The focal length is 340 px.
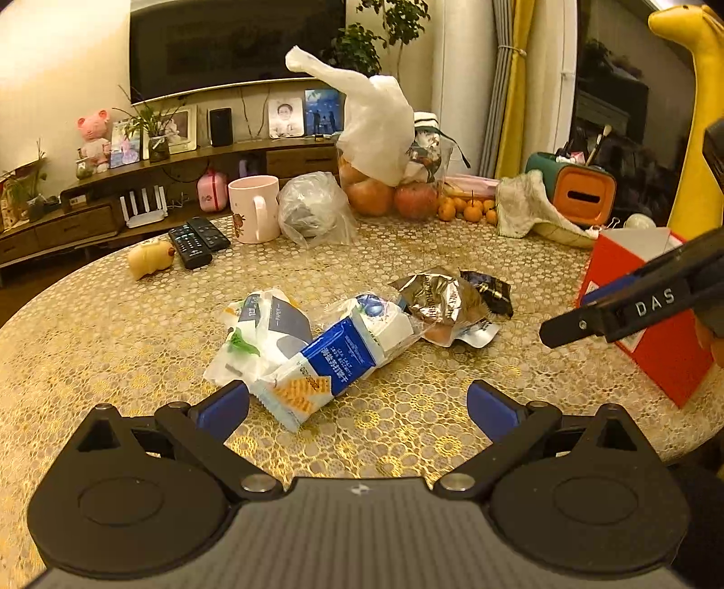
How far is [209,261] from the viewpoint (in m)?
0.46

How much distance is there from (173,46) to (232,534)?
2044 millimetres

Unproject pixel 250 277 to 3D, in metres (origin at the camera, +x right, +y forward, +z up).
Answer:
(-0.144, 0.433, 0.032)

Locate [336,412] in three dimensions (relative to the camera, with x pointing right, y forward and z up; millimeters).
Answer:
(-18, 259, -87)

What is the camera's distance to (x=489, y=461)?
0.07m

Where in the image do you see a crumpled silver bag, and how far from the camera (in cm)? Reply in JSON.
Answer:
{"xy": [437, 295], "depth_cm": 31.0}

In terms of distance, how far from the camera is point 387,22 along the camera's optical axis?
1.33m

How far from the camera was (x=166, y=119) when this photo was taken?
1451 mm

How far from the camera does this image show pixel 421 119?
594 mm

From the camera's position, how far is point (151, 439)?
0.255ft

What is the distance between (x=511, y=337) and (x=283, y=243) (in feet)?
1.19

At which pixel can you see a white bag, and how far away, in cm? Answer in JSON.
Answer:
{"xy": [375, 128], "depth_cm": 47.5}

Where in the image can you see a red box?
(669, 353)

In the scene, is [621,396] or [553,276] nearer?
[621,396]

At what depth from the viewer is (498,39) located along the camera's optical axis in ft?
4.10

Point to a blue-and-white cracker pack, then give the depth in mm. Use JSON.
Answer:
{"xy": [333, 363], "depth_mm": 241}

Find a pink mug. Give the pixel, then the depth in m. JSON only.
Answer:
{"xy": [254, 209], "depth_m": 0.480}

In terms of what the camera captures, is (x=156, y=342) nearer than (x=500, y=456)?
No

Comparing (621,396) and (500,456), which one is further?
(621,396)

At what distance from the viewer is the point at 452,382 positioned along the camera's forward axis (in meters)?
0.29

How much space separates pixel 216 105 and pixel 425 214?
63.54 inches

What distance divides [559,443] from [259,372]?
0.21 metres

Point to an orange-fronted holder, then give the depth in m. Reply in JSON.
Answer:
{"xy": [584, 195], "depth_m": 0.591}
